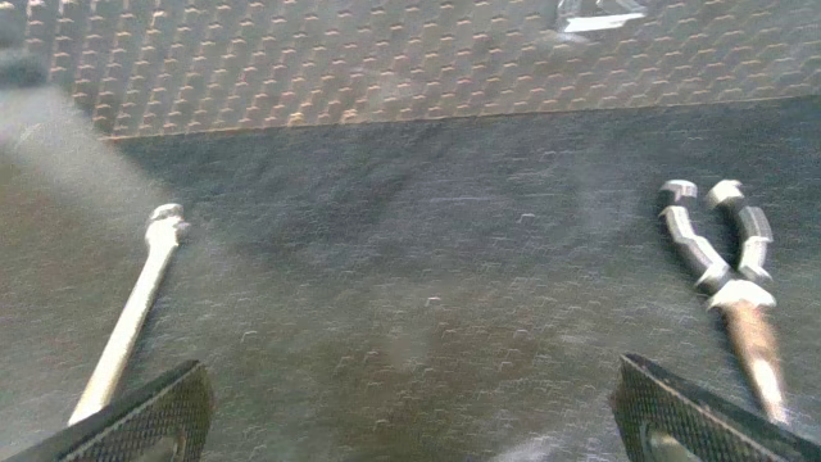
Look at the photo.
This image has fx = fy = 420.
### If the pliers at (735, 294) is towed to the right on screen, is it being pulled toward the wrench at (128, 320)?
no

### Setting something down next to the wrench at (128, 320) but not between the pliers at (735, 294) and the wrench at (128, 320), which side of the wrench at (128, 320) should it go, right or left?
left

